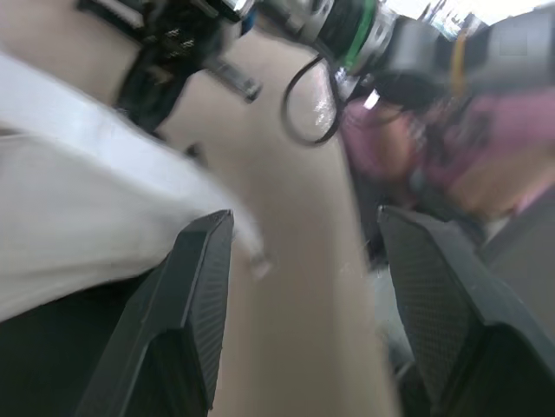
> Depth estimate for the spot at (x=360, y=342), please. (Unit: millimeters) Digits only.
240
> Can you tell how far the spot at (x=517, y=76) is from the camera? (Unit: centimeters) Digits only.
26.3
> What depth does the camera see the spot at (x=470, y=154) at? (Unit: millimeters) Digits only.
834
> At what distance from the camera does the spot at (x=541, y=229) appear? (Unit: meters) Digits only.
0.206
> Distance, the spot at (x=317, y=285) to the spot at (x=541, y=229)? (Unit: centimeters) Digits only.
14.6
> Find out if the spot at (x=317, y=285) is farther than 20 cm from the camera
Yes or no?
Yes
